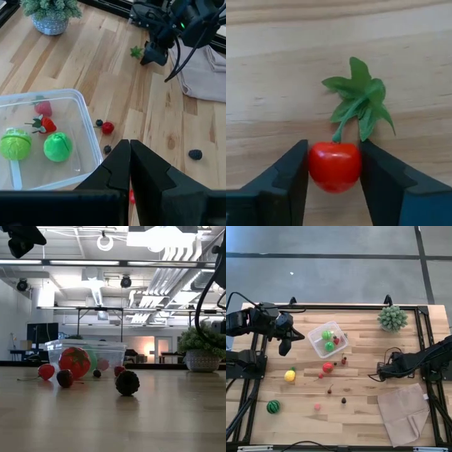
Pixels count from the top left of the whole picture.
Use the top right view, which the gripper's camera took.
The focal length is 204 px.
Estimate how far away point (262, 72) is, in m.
0.104
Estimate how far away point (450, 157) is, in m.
0.103
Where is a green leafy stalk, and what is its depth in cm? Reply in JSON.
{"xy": [359, 100], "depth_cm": 10.1}
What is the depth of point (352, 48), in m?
0.099
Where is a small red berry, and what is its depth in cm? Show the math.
Location: (335, 164)
Opposite edges: (335, 142), (335, 193)
Size in pixels = 193 - 142 = 51 px
True size ≈ 2.4 cm
Depth = focal length × true size / size in pixels = 204 × 2.4 / 51 = 9.6 cm
